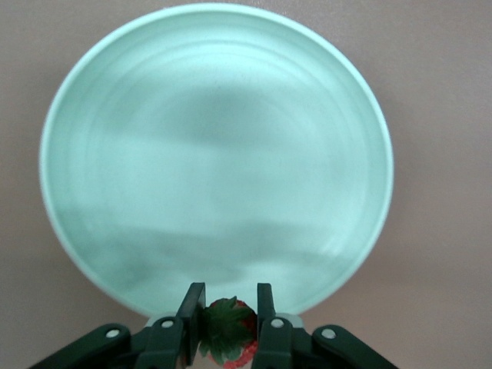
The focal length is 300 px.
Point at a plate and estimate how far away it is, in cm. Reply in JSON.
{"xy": [216, 145], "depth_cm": 18.1}
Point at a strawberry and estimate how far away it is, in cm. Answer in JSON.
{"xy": [229, 342], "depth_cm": 13.8}
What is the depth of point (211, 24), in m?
0.15
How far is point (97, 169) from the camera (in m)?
0.18
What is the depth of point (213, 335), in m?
0.14
